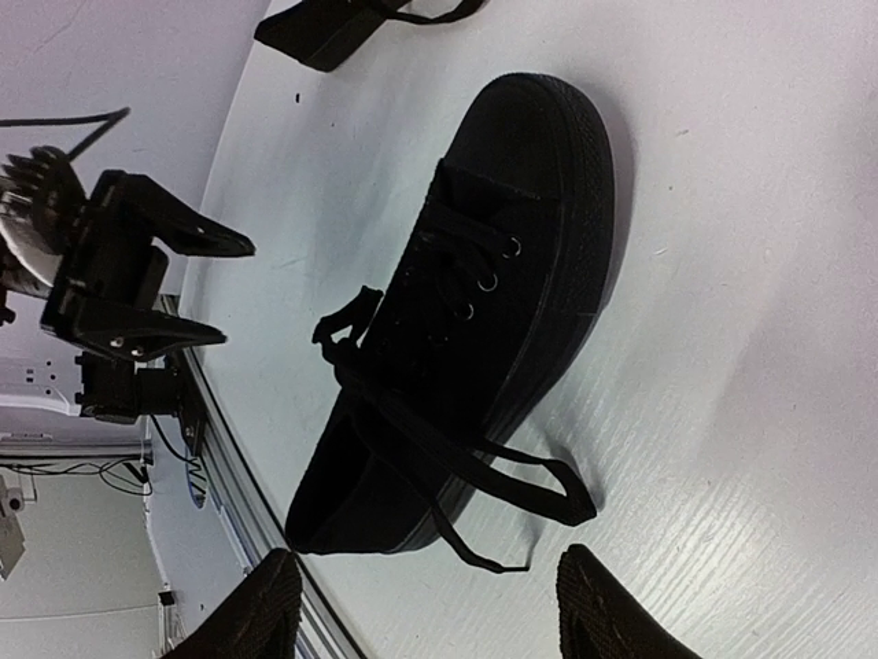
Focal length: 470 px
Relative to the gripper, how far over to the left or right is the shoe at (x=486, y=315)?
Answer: Right by 20 mm
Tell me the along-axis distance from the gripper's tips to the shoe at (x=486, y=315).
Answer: About 105 mm
